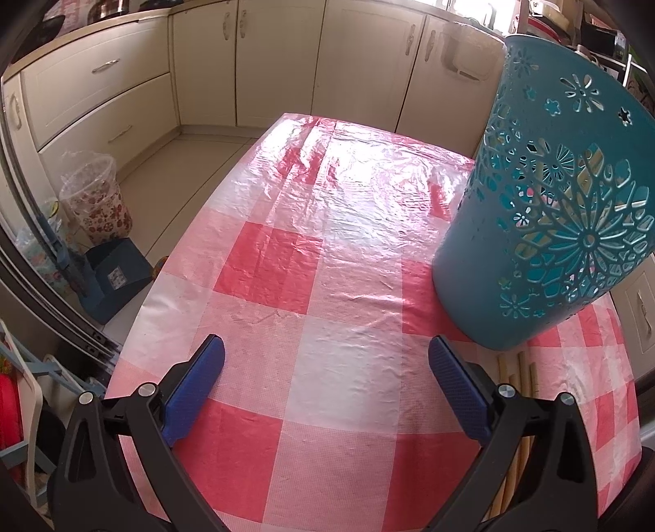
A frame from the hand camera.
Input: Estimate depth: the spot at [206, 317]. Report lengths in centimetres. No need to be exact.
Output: 12 cm
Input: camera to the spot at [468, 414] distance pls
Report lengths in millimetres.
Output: 66 mm
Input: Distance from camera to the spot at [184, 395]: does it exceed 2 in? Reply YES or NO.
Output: YES
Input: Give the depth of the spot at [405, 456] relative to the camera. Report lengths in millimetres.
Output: 92 mm
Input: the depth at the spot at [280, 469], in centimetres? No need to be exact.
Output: 8 cm
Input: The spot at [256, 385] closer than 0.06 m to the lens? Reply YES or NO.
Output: NO
